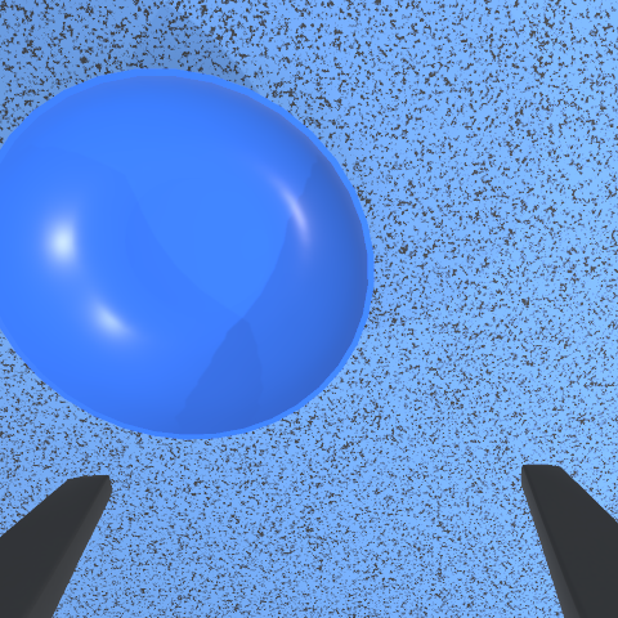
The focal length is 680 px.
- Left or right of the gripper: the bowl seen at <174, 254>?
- Left.
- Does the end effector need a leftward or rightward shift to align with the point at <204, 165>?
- Left.
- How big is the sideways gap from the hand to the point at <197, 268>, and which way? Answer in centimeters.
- Left: 8.3 cm.
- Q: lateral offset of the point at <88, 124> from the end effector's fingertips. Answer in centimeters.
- Left: 12.1 cm.
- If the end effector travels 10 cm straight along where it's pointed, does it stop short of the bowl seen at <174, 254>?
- Yes.
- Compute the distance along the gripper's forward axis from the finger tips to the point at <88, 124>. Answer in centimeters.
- Around 22.9 cm.
